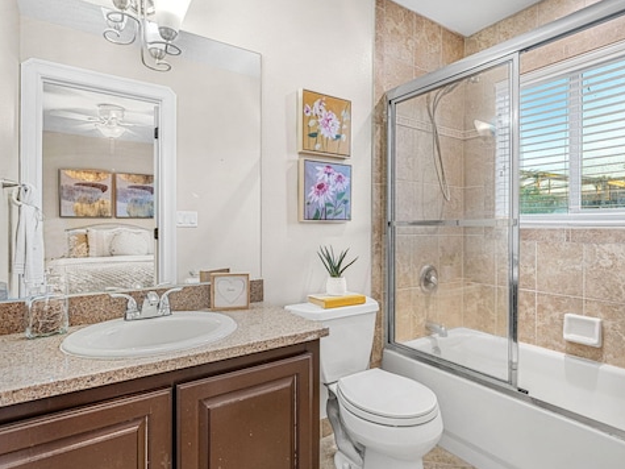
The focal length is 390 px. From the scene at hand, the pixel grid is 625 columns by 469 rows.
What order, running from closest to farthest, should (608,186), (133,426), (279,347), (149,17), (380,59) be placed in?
(133,426), (279,347), (149,17), (608,186), (380,59)

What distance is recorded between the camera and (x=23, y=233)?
1445 mm

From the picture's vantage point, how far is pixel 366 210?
2314mm

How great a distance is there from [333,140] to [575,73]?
1.44m

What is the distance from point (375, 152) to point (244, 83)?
0.88 metres

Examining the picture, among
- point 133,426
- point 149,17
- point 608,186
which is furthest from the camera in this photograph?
point 608,186

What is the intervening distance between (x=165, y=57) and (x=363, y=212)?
50.1 inches

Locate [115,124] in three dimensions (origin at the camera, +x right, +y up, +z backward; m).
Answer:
(-0.77, 0.43, -1.59)

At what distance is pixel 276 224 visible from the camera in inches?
78.5

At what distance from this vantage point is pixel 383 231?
2.39 meters

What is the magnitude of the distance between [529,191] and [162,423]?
224 centimetres

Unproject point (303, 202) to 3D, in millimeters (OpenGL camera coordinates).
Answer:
(-40, 169, -2030)

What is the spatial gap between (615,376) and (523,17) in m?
2.14

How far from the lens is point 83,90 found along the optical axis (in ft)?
5.02

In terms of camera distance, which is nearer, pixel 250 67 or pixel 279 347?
pixel 279 347

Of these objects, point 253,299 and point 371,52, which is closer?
point 253,299

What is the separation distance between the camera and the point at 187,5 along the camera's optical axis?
5.52 feet

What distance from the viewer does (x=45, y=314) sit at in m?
1.36

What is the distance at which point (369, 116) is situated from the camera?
7.58 ft

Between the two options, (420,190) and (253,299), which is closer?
(253,299)

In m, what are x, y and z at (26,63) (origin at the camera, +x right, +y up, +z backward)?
(-0.99, 0.60, -1.44)

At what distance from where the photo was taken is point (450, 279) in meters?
2.22

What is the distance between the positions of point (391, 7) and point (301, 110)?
1.00m
